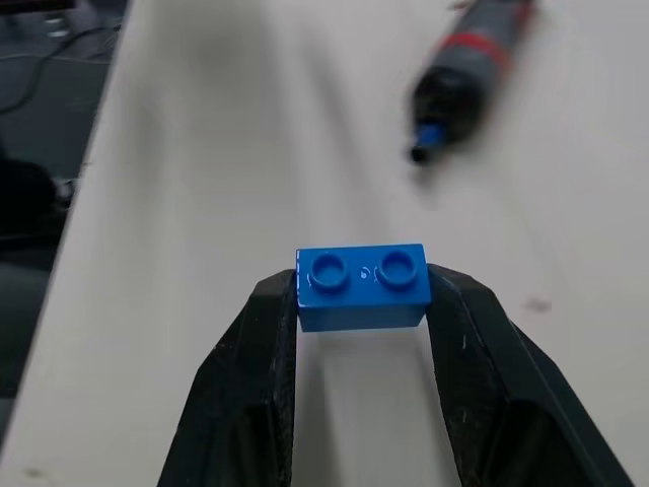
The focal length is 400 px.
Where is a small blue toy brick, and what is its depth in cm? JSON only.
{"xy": [362, 286], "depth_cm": 9.2}
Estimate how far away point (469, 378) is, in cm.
6.9
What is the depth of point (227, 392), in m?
0.06
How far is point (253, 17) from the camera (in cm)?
24.3
